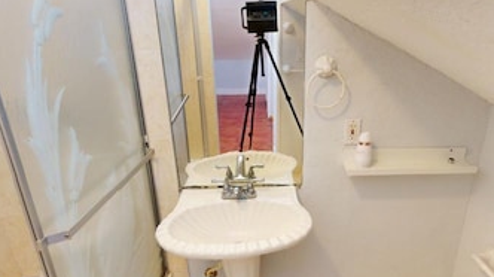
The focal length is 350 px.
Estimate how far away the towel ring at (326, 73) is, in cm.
132.7
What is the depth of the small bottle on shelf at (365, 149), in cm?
139.9
